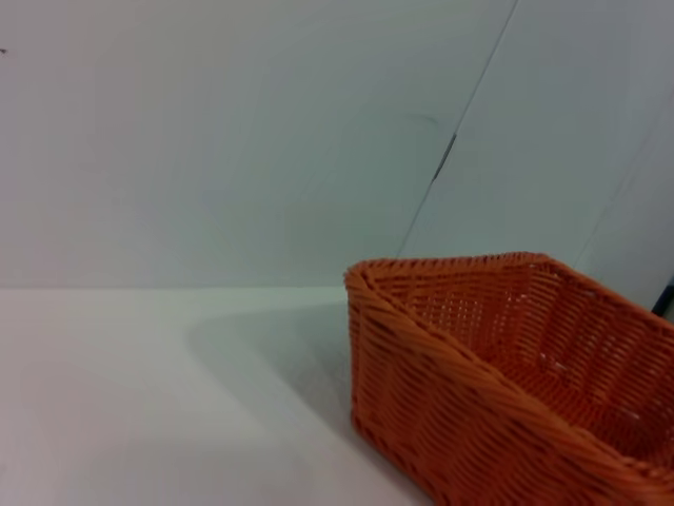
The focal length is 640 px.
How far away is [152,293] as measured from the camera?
0.467 m

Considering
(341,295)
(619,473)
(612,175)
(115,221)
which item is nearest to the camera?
(619,473)

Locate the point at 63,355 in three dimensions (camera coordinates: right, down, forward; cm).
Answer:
(-15.3, 5.8, 37.2)

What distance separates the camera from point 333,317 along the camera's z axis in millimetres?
548

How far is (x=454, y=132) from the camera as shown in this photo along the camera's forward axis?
0.588 meters

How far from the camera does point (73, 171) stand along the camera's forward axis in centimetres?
38.9

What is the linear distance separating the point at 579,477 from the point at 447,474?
87mm

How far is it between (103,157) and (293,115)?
0.447 feet

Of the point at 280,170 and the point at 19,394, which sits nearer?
the point at 19,394

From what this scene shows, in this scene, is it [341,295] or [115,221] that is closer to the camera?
[115,221]

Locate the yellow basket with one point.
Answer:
(507, 368)

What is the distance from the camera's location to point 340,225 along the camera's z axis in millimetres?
555

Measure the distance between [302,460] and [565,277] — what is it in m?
0.340

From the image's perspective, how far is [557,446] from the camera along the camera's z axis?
316mm

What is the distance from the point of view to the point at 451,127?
58.1 cm

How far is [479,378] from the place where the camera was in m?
0.341

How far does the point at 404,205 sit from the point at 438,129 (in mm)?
75

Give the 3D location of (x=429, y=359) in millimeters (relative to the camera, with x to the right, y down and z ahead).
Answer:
(56, 59, 361)
